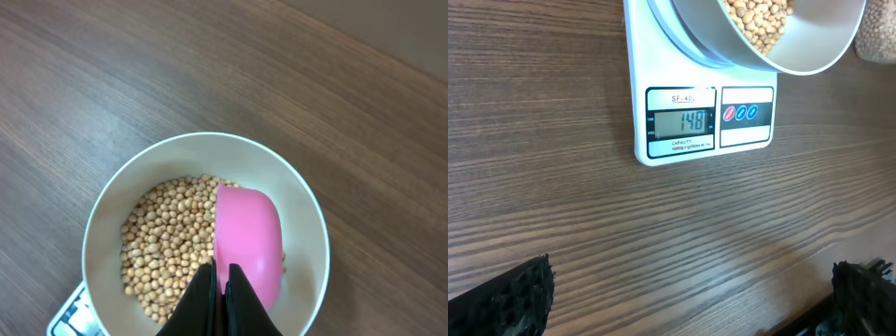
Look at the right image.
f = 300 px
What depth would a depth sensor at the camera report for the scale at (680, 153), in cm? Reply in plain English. Looking through the camera, the scale at (680, 153) is about 25.4 cm away.
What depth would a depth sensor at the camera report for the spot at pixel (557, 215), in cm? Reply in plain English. Looking through the camera, the spot at pixel (557, 215) is about 22.7 cm away.
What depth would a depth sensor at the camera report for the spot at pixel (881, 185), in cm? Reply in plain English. Looking through the camera, the spot at pixel (881, 185) is about 47.8 cm away.
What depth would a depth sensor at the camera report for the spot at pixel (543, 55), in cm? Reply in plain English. Looking through the camera, the spot at pixel (543, 55) is about 21.0 cm away.
